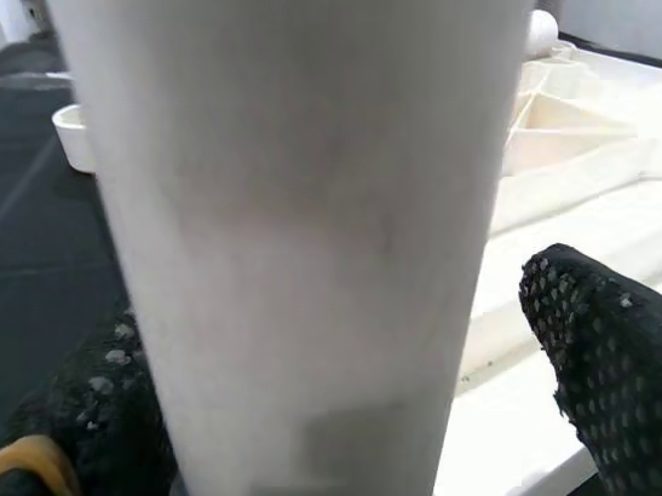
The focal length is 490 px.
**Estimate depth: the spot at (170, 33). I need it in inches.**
1.5 inches

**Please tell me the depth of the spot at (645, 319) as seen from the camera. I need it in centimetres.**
6.9 centimetres

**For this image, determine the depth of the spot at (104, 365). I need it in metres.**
0.064 metres

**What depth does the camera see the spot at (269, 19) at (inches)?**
1.4 inches

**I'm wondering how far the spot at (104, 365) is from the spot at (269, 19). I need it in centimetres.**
4.9 centimetres

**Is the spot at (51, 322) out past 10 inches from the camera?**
No

